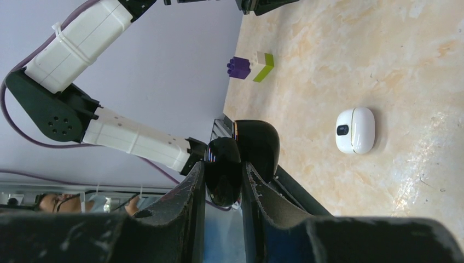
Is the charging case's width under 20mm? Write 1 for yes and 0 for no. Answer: 0
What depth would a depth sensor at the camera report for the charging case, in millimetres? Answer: 257
